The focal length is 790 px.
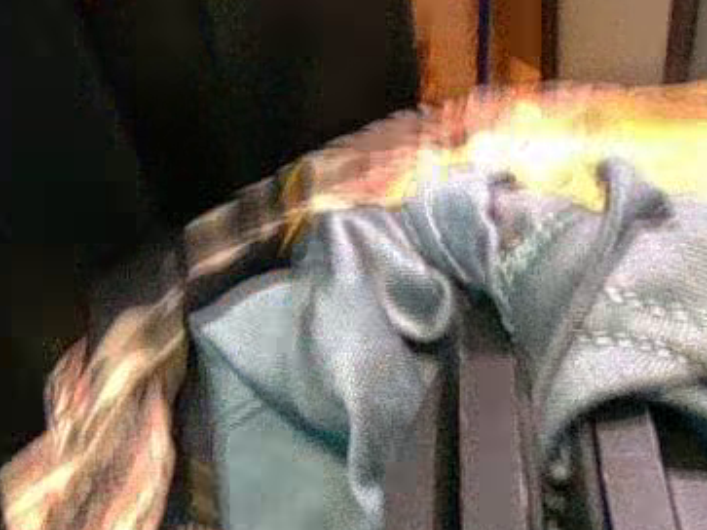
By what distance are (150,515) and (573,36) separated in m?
0.950

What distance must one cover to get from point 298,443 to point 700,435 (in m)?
0.083

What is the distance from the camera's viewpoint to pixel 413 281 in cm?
12.2

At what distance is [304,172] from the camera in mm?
243

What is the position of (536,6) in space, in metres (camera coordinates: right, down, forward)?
(0.262, -0.371, 1.095)

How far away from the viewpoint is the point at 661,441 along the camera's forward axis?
2.99 inches

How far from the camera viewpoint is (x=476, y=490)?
0.073 metres

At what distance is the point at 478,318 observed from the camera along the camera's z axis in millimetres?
90

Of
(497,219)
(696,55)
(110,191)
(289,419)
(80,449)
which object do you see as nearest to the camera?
(497,219)

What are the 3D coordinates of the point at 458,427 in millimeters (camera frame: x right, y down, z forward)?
(11, 16, 80)

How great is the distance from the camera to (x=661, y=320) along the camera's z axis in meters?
0.080

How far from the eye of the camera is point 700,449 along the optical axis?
0.074 meters

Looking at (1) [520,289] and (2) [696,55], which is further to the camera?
(2) [696,55]

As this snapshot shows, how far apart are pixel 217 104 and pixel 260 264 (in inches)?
4.69

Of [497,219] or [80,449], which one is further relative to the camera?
[80,449]

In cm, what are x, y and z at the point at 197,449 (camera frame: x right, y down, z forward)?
(-3.9, 4.6, 21.0)

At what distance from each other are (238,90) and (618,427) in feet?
0.836

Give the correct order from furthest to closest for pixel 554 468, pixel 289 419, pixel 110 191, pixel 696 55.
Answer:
pixel 696 55, pixel 110 191, pixel 289 419, pixel 554 468

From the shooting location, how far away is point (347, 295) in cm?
13.2

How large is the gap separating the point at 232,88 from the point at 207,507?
160 millimetres

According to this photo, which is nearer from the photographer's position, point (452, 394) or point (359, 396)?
point (452, 394)

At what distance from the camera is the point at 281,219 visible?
21.5 cm
